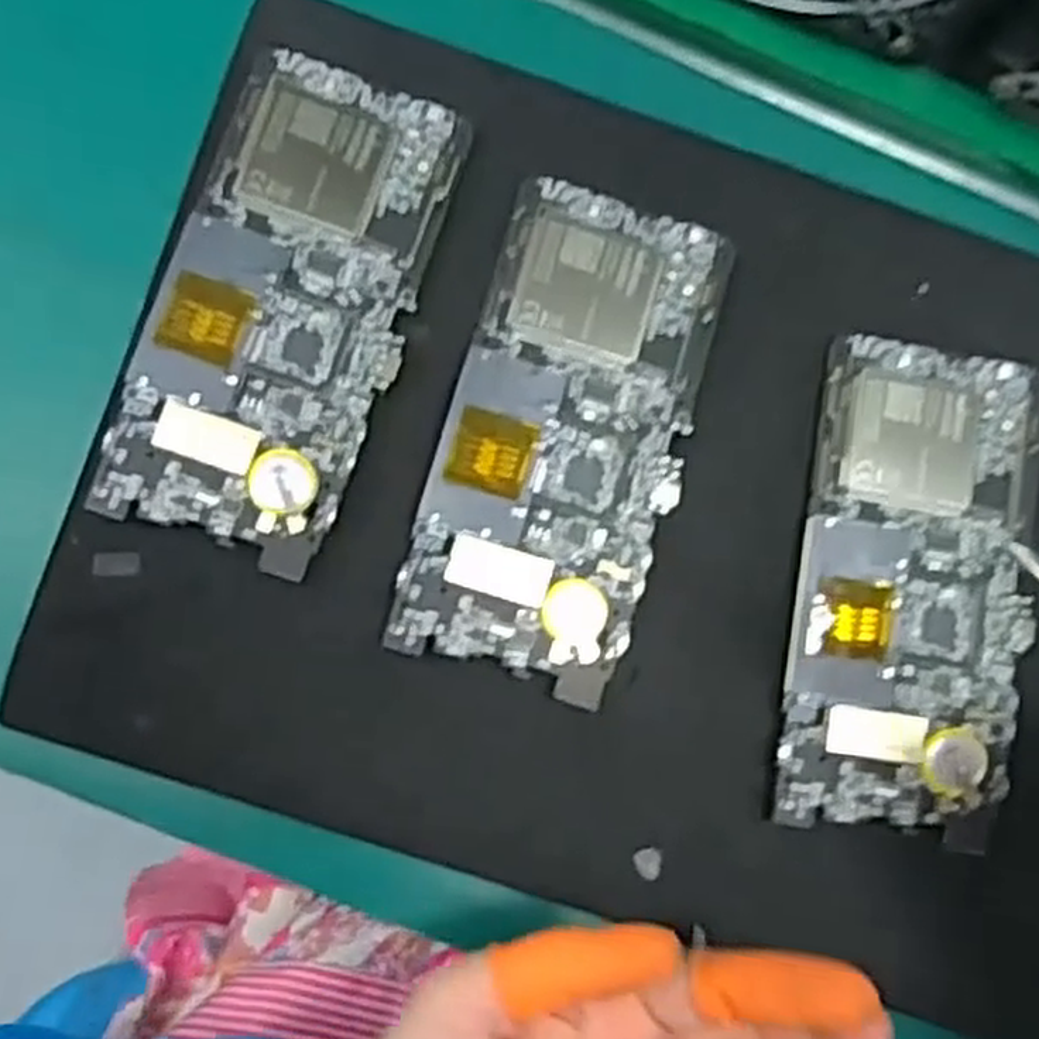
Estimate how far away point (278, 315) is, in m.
0.33
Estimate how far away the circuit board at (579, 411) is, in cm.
33.2
